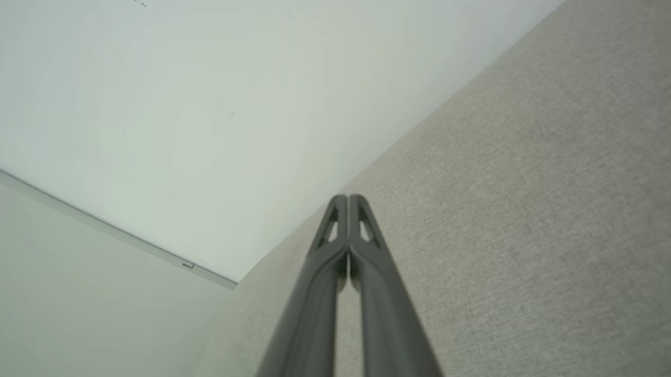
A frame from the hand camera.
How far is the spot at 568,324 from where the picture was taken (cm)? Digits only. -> 15.8
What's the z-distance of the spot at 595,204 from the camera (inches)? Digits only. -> 7.0
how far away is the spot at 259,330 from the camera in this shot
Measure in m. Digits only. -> 0.469
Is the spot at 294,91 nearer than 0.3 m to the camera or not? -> No.
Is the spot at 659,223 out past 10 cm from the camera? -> Yes.
